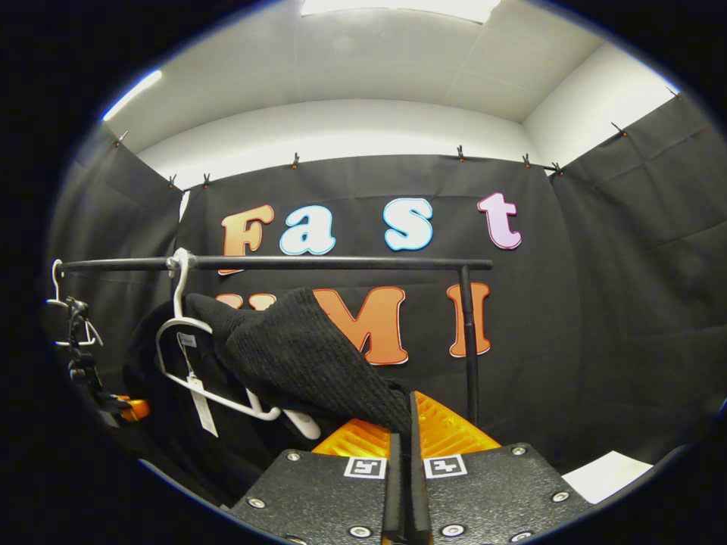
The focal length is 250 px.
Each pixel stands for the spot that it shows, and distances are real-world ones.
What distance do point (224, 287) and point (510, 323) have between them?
4.218 feet

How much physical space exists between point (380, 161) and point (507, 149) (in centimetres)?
100.7

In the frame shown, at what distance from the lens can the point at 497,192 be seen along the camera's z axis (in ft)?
3.357

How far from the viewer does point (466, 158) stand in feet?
3.579

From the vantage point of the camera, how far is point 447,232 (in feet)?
3.210

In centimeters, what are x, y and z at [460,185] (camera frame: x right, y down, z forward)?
(45.7, -49.3, 104.3)

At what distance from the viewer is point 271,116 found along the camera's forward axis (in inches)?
53.24

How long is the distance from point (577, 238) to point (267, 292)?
1.568m

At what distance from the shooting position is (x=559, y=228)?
948 millimetres

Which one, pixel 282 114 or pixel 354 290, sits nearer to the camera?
pixel 354 290

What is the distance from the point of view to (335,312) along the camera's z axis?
90.7 centimetres

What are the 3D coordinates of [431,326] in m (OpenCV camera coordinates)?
(0.254, 0.234, 0.870)

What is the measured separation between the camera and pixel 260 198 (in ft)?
3.688

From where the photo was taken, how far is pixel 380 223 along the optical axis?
1010 mm

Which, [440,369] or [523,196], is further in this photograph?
[523,196]

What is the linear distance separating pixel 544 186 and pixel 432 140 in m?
0.771

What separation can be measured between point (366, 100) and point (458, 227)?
4.703 ft

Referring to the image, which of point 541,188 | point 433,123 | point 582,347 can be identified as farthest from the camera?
point 433,123

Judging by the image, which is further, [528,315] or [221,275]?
[221,275]

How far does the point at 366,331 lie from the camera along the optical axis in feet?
2.883

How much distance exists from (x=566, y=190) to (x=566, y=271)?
57.9cm

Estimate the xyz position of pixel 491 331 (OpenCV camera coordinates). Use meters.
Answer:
(0.511, 0.272, 0.854)

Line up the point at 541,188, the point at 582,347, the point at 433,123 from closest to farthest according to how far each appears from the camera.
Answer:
the point at 582,347
the point at 541,188
the point at 433,123
